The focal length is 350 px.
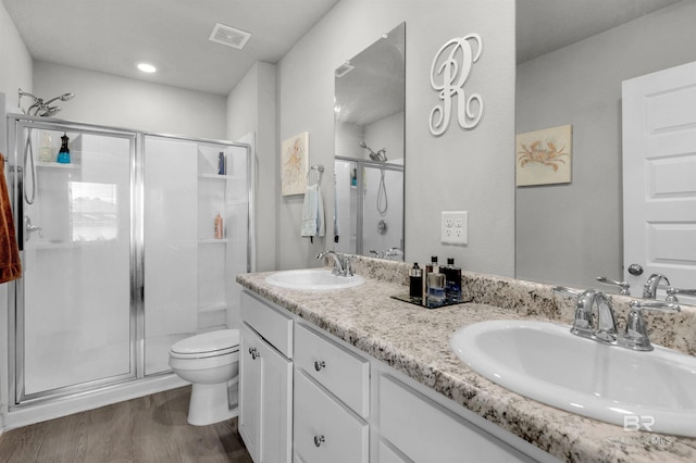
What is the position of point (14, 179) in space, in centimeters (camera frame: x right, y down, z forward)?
(-200, -31, 210)

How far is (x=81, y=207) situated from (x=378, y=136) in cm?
208

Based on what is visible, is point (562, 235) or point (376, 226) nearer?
point (562, 235)

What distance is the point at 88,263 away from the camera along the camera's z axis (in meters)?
2.38

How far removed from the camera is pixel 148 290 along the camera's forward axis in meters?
2.55

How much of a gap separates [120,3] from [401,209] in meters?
2.12

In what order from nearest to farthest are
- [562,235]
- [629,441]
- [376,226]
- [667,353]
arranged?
1. [629,441]
2. [667,353]
3. [562,235]
4. [376,226]

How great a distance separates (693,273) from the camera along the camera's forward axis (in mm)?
763

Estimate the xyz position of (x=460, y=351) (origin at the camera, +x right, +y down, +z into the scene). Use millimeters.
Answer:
(225, 240, 696)

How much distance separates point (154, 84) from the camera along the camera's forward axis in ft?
10.7

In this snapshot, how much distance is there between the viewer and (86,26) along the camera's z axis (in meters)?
2.34

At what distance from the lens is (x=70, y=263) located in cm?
232

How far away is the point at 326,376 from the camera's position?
999mm

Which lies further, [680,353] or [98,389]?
[98,389]

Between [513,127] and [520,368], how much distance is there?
759 millimetres

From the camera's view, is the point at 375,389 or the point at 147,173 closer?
the point at 375,389

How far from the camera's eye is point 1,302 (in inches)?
80.5

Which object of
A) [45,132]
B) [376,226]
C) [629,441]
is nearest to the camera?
[629,441]

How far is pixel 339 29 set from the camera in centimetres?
205

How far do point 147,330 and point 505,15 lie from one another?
9.30ft

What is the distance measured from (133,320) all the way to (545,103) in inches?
109

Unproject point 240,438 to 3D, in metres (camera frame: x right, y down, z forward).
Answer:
(-0.59, 1.14, 1.92)

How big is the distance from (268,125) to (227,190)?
25.3 inches
